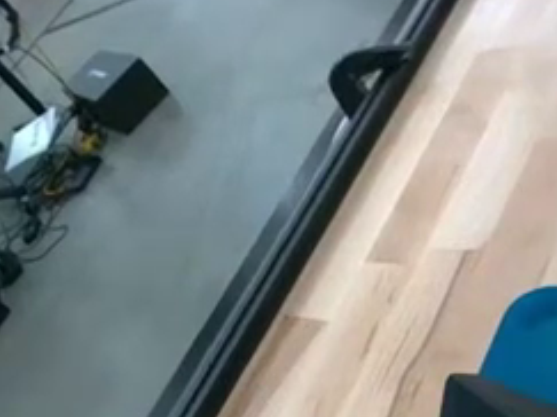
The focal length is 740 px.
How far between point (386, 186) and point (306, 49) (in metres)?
2.439

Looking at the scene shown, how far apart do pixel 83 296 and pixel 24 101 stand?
51.93 inches

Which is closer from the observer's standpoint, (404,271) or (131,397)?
(404,271)

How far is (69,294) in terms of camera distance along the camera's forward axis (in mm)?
2680

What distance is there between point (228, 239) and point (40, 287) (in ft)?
3.070

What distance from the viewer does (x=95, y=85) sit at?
10.915ft

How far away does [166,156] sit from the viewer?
301.9 centimetres

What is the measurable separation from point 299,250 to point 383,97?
16.5 centimetres

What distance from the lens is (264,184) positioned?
2.486m

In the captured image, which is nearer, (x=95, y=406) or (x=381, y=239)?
(x=381, y=239)

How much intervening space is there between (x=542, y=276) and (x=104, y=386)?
1.909 meters

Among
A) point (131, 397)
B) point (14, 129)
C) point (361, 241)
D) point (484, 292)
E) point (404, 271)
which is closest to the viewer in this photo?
point (484, 292)

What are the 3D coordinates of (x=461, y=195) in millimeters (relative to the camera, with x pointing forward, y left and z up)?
(557, -125, 7)

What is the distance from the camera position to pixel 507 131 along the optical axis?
1.906ft

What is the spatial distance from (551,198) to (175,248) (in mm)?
2079

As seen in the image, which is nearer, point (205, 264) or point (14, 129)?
point (205, 264)

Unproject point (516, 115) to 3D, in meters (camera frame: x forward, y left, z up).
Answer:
(0.587, -0.169, 0.066)

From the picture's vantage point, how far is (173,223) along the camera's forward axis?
2640mm

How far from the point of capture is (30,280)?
2.945 meters

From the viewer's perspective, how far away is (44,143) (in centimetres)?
328.2

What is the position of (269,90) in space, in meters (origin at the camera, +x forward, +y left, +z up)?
(2.926, 0.048, 0.446)

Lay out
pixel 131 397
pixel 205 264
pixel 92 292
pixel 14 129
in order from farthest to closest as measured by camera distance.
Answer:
1. pixel 14 129
2. pixel 92 292
3. pixel 205 264
4. pixel 131 397

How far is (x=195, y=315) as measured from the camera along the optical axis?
7.203ft
